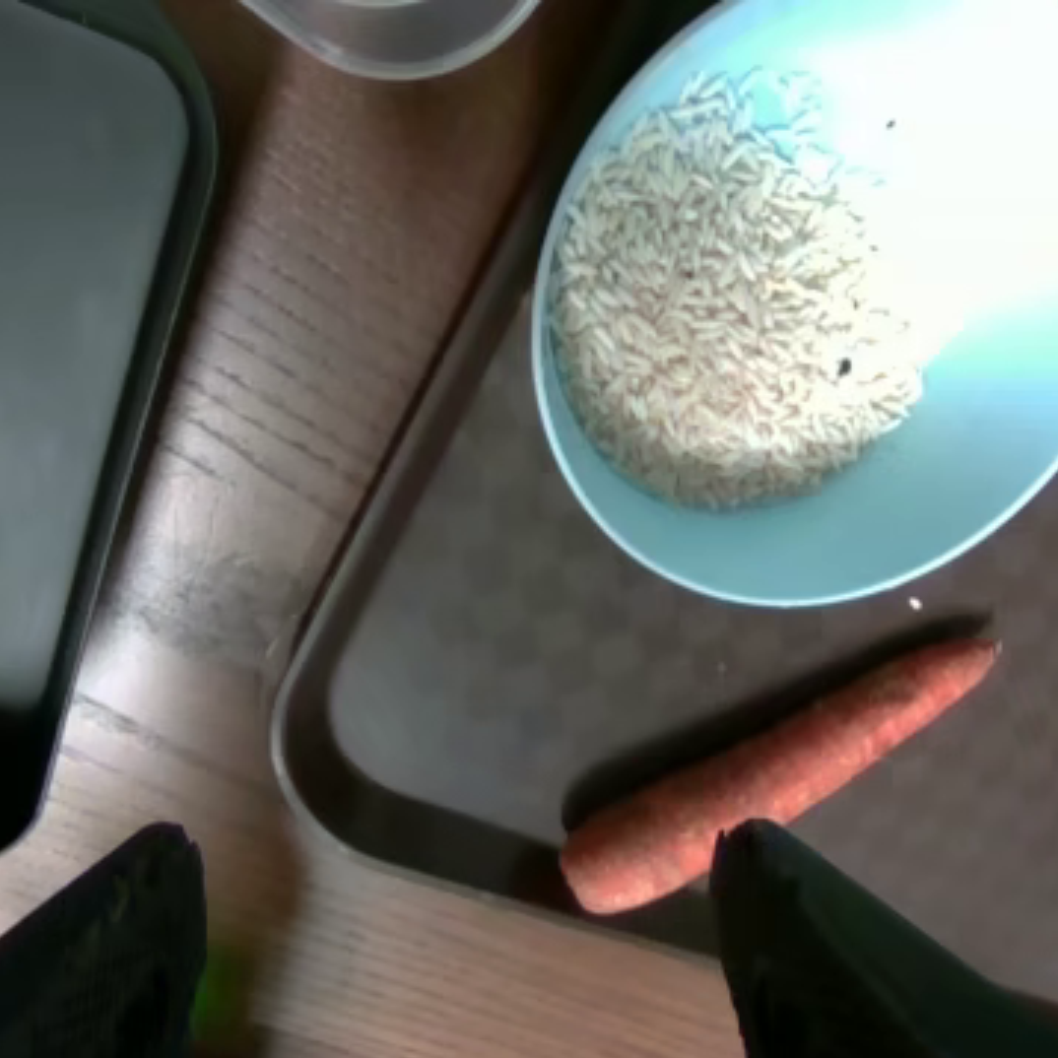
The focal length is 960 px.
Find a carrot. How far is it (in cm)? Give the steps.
Position in the image: (636, 852)
Edges: (570, 886), (991, 664)
Size in the image = √((991 - 570)² + (886 - 664)²) = 476 px
True size ≈ 12.8 cm
Distance from the camera = focal length · true size / size in the image = 960 · 12.8 / 476 = 25.8 cm
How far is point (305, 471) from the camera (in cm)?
22.9
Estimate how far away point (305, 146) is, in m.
0.200
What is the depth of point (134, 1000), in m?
0.083
